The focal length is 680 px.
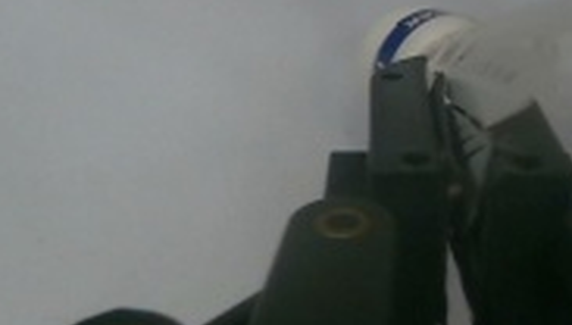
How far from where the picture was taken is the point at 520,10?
0.498 feet

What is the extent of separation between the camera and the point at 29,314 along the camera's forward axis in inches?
5.90

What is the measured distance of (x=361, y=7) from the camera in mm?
158

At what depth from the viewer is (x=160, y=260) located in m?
0.149

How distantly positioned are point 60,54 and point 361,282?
123 mm

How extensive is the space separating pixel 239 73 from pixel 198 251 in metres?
0.041

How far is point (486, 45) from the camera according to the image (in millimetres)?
118

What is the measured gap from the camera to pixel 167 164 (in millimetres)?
154

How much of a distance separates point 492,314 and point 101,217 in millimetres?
99

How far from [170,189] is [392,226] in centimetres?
9.0

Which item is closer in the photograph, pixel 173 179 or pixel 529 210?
pixel 529 210

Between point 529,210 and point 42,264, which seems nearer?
point 529,210

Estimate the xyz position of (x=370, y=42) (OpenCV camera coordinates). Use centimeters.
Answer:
(1.9, -2.8, 15.3)

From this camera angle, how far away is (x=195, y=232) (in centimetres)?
15.0

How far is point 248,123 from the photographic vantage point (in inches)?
6.08

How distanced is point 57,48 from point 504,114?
11.5cm

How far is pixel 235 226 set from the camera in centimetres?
14.9

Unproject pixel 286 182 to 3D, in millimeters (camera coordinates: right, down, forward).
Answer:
(0, 4, 150)

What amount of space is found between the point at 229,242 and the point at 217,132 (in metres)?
0.024

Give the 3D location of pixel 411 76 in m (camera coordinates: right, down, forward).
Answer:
(0.020, -0.013, 0.105)

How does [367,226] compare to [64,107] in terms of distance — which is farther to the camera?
[64,107]
